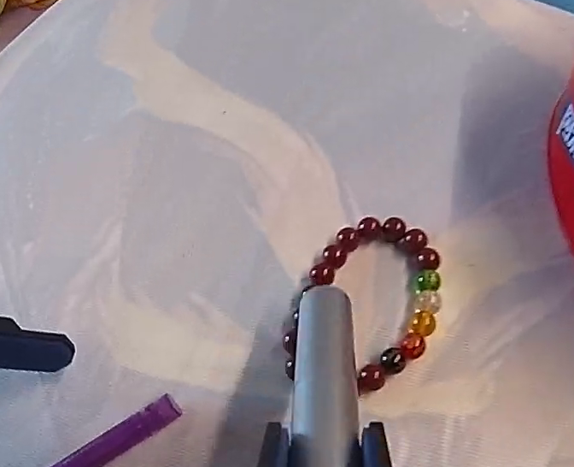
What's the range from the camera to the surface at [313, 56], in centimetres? about 29.2cm
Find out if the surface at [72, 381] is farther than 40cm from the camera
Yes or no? no
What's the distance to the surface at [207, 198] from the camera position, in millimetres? about 238mm
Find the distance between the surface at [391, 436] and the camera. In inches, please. about 6.7in
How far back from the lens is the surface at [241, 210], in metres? about 0.232m
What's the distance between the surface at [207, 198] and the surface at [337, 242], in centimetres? about 6.5cm
